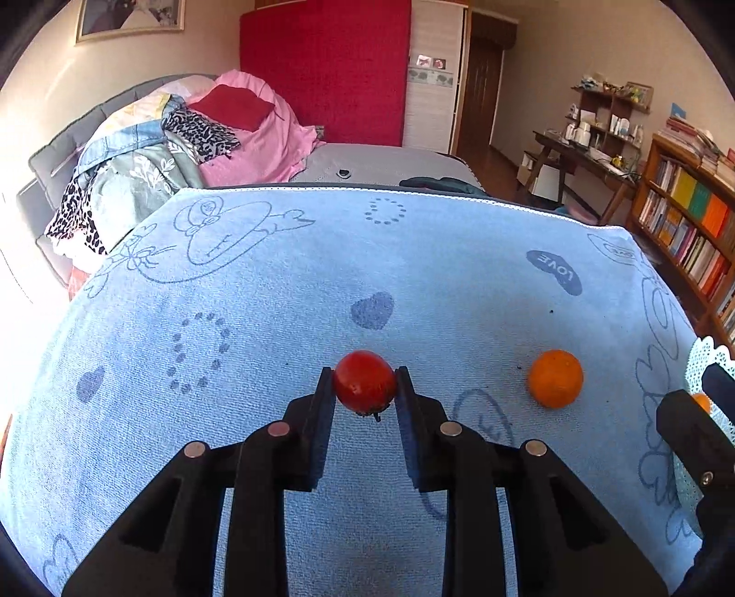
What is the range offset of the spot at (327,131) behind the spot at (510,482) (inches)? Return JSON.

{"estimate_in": 94.2}

